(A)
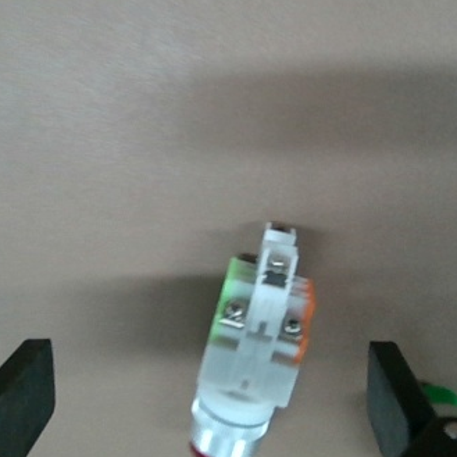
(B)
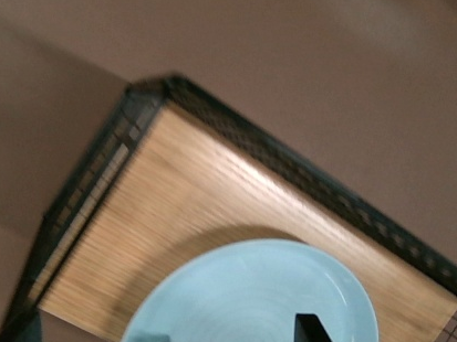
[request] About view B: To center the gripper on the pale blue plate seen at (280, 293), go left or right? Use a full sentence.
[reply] The pale blue plate seen at (280, 293) is positioned to the gripper's right.
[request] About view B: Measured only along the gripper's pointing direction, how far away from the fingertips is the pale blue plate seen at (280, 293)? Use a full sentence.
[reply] The approach-axis offset between the TCP and the pale blue plate seen at (280, 293) is 13 cm.
